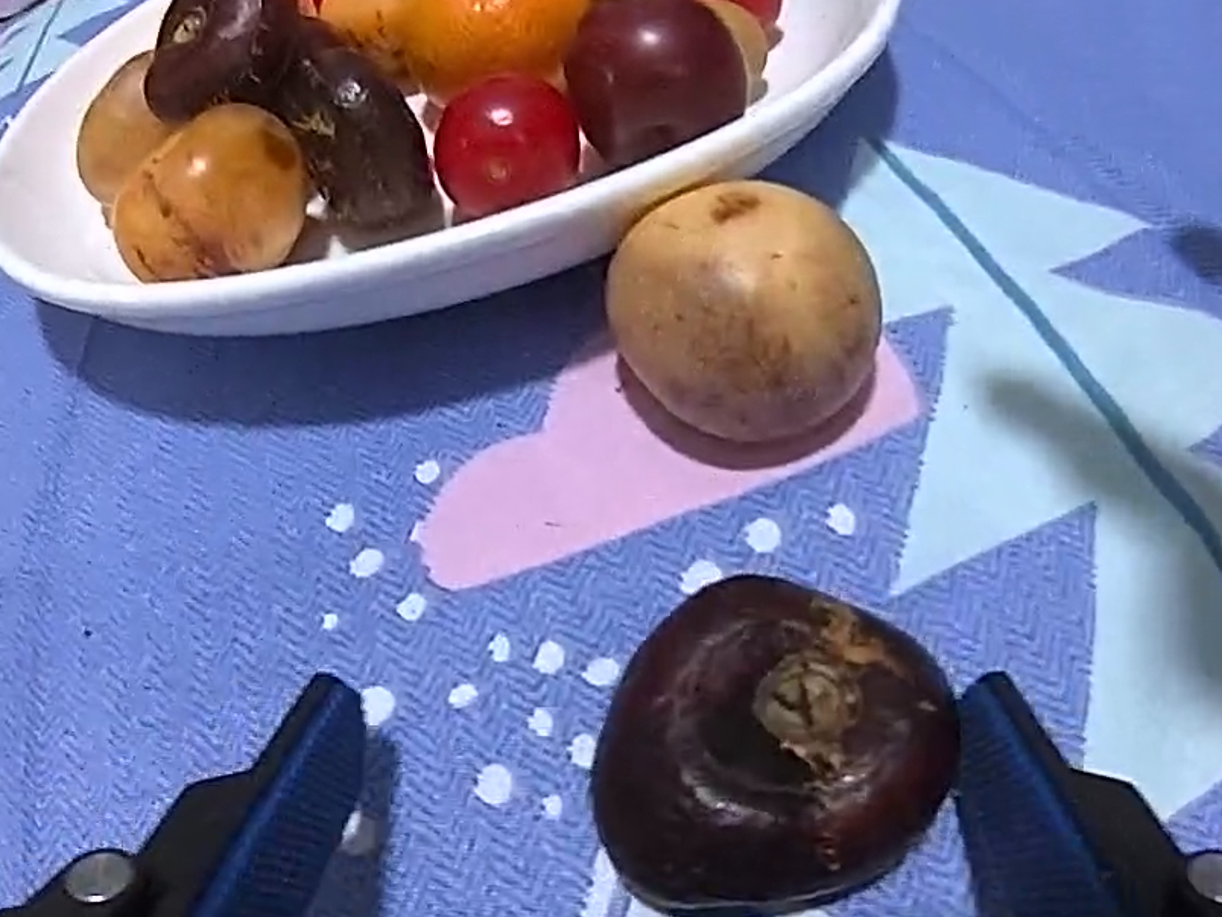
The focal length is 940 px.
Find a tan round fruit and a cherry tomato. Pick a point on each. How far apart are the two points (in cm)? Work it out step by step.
Tan round fruit: at (742, 301), depth ~ 13.9 cm
Cherry tomato: at (505, 137), depth ~ 17.3 cm
Gap in the image plane ~ 5.7 cm
Depth gap = 17.3 - 13.9 = 3.4 cm
Straight-line distance = sqrt(gap in the image plane**2 + depth gap**2) = sqrt(5.7**2 + 3.4**2) = 6.6 cm
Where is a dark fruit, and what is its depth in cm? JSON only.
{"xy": [775, 755], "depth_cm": 10.5}
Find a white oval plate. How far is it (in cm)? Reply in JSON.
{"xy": [362, 288], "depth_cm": 14.9}
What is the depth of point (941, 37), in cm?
25.2
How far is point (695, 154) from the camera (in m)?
0.15
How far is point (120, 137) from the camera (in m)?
0.19
